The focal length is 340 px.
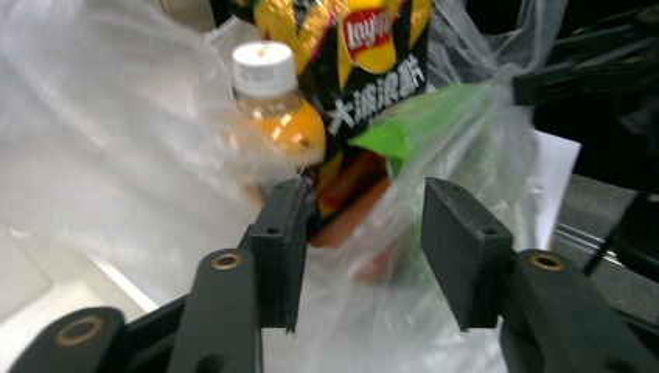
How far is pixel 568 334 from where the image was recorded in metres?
0.050

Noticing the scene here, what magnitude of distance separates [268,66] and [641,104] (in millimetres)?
249

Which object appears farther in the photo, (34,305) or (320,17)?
(34,305)

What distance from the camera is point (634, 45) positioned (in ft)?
0.726

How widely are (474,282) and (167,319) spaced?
64 millimetres

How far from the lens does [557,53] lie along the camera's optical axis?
0.280 m

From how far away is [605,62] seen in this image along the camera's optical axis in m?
0.219

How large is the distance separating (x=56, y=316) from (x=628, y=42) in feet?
1.507

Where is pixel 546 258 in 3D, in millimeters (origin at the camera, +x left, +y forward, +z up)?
(-43, 67, -14)

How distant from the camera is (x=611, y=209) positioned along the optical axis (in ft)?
3.753

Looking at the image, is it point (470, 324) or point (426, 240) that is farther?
point (426, 240)

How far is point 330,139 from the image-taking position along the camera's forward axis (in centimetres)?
22.7

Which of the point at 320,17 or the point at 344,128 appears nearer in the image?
the point at 320,17

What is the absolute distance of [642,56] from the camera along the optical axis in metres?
0.209

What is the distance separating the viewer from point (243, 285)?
6.1 cm

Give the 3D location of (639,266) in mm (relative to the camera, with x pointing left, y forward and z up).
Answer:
(-244, 265, -63)

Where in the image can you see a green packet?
(420, 123)
